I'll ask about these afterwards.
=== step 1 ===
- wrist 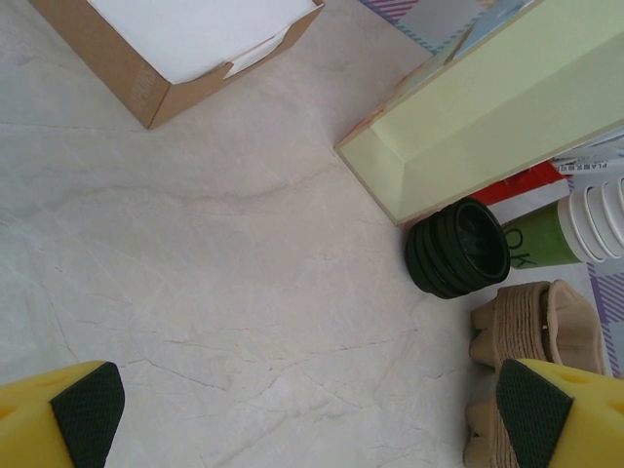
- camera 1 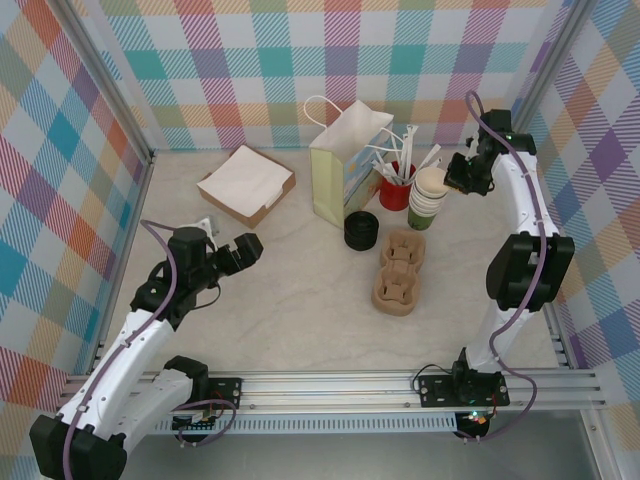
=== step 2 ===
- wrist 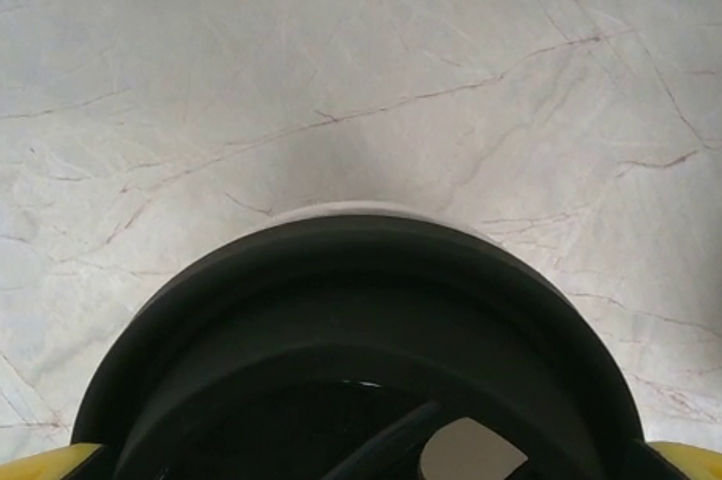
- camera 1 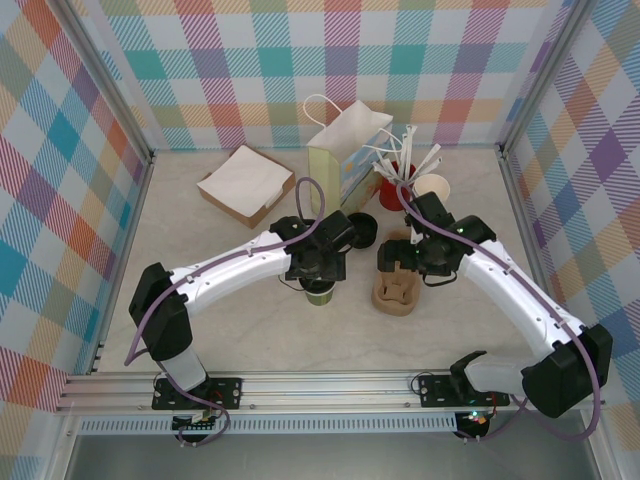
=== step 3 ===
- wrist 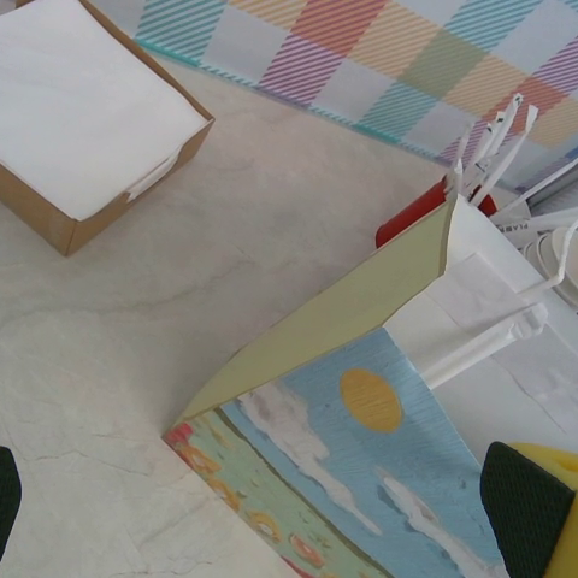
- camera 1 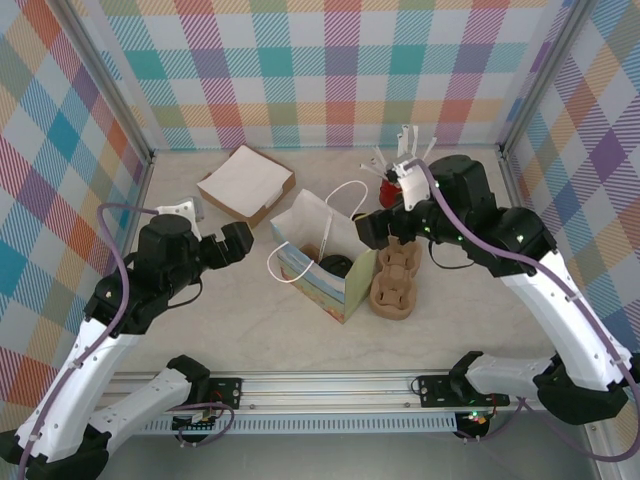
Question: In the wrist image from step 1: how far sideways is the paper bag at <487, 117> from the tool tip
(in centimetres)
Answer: 14.2 to the right

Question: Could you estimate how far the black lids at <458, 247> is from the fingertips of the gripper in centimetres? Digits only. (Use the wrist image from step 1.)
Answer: 29.7

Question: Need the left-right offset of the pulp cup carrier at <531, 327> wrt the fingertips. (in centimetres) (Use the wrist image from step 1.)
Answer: 21.5 to the right

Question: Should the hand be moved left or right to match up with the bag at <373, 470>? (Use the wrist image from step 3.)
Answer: right

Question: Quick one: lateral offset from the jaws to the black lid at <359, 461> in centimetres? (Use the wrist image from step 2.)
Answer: 0.2 to the left

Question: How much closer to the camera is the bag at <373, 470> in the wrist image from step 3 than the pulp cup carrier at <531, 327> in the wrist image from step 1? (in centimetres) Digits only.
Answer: 14.5

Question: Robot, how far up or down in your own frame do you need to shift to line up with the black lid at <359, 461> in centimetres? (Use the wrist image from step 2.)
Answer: 0.8 up

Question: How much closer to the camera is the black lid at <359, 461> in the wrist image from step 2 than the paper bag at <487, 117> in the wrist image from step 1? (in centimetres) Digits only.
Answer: 21.3

